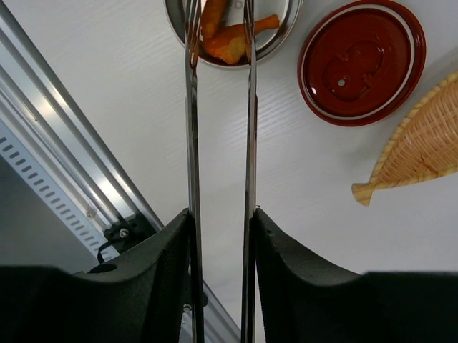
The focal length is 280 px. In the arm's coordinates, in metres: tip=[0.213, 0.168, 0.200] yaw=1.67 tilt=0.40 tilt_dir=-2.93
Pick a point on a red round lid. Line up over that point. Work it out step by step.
Red round lid: at (363, 56)
Where the gripper would land: (232, 115)
Error right in the image ~ 0.128 m
Error up in the image ~ 0.065 m
Image right, in the arm's axes = (cos(yaw), sin(yaw)) = (cos(1.67), sin(1.67)) = (-0.099, 0.995)
Image up, in the arm's axes = (-sin(yaw), cos(yaw)) = (-0.995, -0.099)
Move = error right * image right + error up * image up = 0.128 * (-0.099, 0.995) + 0.065 * (-0.995, -0.099) = (-0.077, 0.121) m
New position = tip + move = (0.213, 0.168) + (-0.077, 0.121) = (0.136, 0.289) m
Length of the move = sqrt((-0.077)**2 + 0.121**2) = 0.143 m
Lined up before moving (within 0.02 m)? 0.143 >= 0.02, so no
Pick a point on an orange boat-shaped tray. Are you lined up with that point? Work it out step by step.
Orange boat-shaped tray: at (420, 153)
Where the gripper would land: (232, 115)
Error right in the image ~ 0.208 m
Error up in the image ~ -0.031 m
Image right, in the arm's axes = (cos(yaw), sin(yaw)) = (cos(1.67), sin(1.67)) = (-0.099, 0.995)
Image up, in the arm's axes = (-sin(yaw), cos(yaw)) = (-0.995, -0.099)
Move = error right * image right + error up * image up = 0.208 * (-0.099, 0.995) + (-0.031) * (-0.995, -0.099) = (0.010, 0.210) m
New position = tip + move = (0.213, 0.168) + (0.010, 0.210) = (0.223, 0.378) m
Length of the move = sqrt(0.010**2 + 0.210**2) = 0.210 m
Lined up (within 0.02 m)? 0.210 >= 0.02, so no
